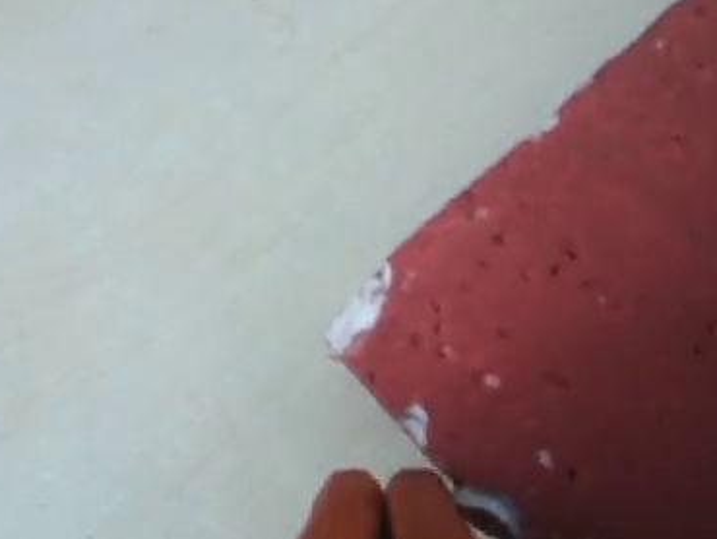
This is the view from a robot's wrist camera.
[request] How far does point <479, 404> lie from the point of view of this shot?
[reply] 11.2 centimetres
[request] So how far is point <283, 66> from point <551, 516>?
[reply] 11.1 centimetres
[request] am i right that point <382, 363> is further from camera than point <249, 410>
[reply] no
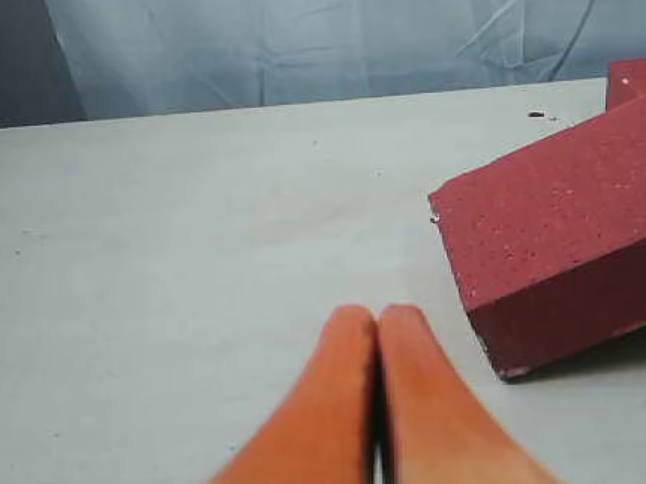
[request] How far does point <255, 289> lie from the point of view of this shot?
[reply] 46.3 centimetres
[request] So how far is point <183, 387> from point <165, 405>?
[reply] 1.4 centimetres
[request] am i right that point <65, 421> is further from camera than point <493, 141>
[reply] no
